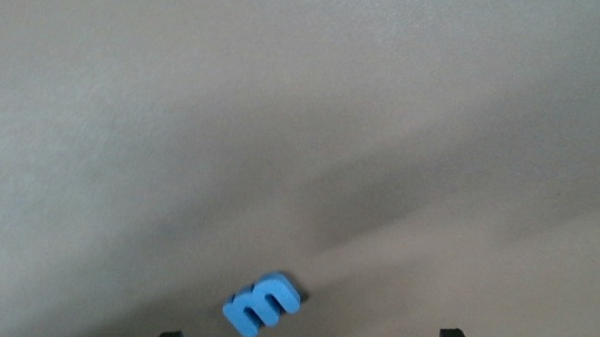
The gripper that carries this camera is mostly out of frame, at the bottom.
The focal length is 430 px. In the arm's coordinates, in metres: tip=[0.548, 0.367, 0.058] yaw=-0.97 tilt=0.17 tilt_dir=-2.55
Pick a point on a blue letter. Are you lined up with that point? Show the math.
Blue letter: at (273, 295)
Spot straight below the gripper: (319, 260)
Gap right in the image: about -0.024 m
Gap up in the image: about -0.015 m
Image right, in the arm's axes = (cos(yaw), sin(yaw)) = (cos(-0.97), sin(-0.97)) = (0.565, -0.825)
Image up, in the arm's axes = (-sin(yaw), cos(yaw)) = (0.825, 0.565)
Move = gap right * image right + gap up * image up = -0.024 * (0.565, -0.825) + (-0.015) * (0.825, 0.565) = (-0.026, 0.011) m
Target = tip + move = (0.548, 0.367) + (-0.026, 0.011) = (0.522, 0.378) m
Distance to move = sqrt((-0.026)^2 + 0.011^2) = 0.028 m
Lined up (within 0.02 m)? 0.028 >= 0.02, so no
